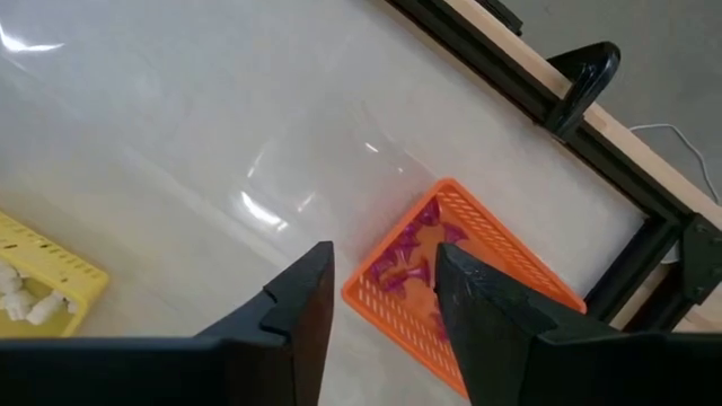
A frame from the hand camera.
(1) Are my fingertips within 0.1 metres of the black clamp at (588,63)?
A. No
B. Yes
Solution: A
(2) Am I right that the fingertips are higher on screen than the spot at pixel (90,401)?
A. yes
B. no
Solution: A
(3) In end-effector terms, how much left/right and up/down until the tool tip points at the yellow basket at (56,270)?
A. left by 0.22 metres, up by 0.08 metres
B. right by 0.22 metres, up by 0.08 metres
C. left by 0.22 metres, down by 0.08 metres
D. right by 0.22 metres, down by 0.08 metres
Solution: C
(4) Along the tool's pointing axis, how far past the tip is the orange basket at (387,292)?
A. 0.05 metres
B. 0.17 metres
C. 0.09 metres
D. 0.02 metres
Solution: B
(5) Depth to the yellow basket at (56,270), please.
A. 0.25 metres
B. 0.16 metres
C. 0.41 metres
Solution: A
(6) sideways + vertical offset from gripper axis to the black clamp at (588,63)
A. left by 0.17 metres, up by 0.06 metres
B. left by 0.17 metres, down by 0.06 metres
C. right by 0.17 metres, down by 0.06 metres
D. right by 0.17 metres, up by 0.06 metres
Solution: D
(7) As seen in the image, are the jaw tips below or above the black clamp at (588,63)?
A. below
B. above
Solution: A
